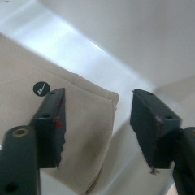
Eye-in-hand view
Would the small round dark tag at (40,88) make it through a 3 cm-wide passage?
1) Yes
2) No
1) Yes
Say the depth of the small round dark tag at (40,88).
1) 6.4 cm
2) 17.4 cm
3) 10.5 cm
2) 17.4 cm
